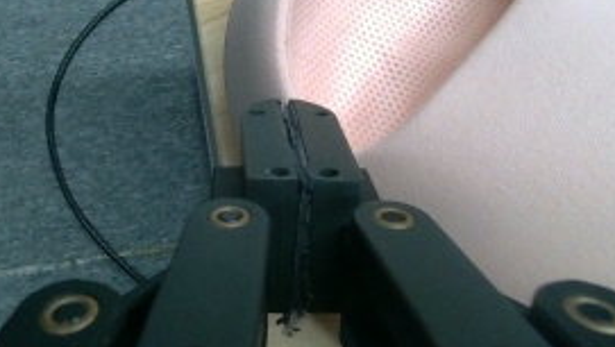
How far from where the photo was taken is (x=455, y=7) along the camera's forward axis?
164 mm

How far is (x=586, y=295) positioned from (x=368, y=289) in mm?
28

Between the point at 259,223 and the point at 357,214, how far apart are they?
1.6 cm

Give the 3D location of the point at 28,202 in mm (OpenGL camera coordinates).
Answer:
(-417, -45, -695)

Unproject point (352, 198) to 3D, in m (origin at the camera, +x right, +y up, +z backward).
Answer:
(0.007, -0.004, -0.086)

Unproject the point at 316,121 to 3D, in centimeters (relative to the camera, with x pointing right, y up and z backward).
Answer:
(0.2, 1.1, -10.4)

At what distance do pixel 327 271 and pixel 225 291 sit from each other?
1.12 inches

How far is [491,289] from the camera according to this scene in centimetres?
6.5

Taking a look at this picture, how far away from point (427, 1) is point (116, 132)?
0.69 metres

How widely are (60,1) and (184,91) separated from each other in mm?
274

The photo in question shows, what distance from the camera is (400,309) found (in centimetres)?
6.4

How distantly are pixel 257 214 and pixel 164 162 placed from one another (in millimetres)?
722

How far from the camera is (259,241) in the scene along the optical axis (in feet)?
0.24

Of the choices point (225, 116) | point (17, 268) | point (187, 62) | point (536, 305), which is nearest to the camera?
point (536, 305)

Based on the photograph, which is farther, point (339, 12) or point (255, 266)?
point (339, 12)

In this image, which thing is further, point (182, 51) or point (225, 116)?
point (182, 51)

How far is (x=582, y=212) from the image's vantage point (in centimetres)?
12.7

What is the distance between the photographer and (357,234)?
0.08m

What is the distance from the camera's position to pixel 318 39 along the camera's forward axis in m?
0.14

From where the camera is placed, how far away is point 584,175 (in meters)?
0.14

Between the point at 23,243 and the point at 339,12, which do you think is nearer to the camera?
the point at 339,12

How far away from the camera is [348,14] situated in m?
0.15

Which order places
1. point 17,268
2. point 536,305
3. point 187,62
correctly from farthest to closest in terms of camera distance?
1. point 187,62
2. point 17,268
3. point 536,305
